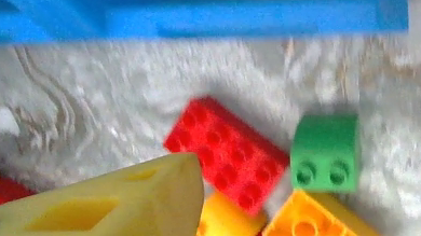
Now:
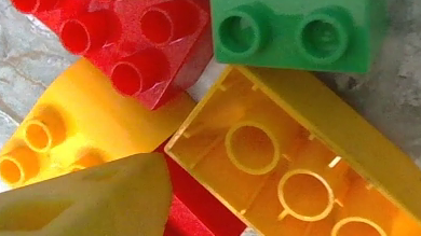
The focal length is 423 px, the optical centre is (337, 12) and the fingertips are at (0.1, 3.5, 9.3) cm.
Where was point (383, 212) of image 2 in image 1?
out of view
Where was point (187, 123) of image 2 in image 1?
[273, 221]
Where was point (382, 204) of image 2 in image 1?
out of view
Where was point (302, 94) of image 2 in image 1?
[328, 203]
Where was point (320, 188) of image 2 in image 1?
out of view
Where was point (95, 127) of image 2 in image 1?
[220, 229]
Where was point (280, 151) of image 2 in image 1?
[317, 232]
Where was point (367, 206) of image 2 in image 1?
out of view
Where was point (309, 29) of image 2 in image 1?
[331, 172]
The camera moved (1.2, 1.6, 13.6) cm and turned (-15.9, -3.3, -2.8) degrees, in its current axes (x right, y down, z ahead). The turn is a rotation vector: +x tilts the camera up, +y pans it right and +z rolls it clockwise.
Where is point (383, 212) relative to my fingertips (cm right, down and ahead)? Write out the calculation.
In image 1: out of view, so can't triangulate
Depth ≈ 9.3 cm
Right of the camera = (x − centre x) × depth / focal length = (383 − 337) × 9.3 / 423 = 1.0 cm
Down from the camera = (y − centre y) × depth / focal length = (212 − 12) × 9.3 / 423 = 4.4 cm
Offset = (right, down, depth) − fingertips = (1.0, 4.4, 9.3) − (0.1, 3.5, 9.3) = (0.9, 0.9, 0.0) cm
Would the fingertips close on that exact spot? yes
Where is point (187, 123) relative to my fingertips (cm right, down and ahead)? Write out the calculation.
In image 1: (273, 221)
Lens distortion: small
With the camera's turn undone = (273, 221) rotated by (15.9, 3.3, 2.8) degrees = (296, 86)
Shift in x = 296 − 187 = 109 px
Pixels from centre = 296 − 337 = -41 px
Depth = (focal length × move right − pixels from centre × move ahead) / shift = (423 × 1.2 − (-41) × 13.6) / 109 = (507.6 − (-557.6)) / 109 = 1065.2 / 109 = 9.8 cm
Right of the camera = (x − centre x) × depth / focal length = (187 − 337) × 9.8 / 423 = -3.5 cm
Down from the camera = (y − centre y) × depth / focal length = (123 − 12) × 9.8 / 423 = 2.6 cm
Offset = (right, down, depth) − fingertips = (-3.5, 2.6, 9.8) − (0.1, 3.5, 9.3) = (-3.6, -0.9, 0.5) cm
Would the fingertips close on that exact spot? maybe
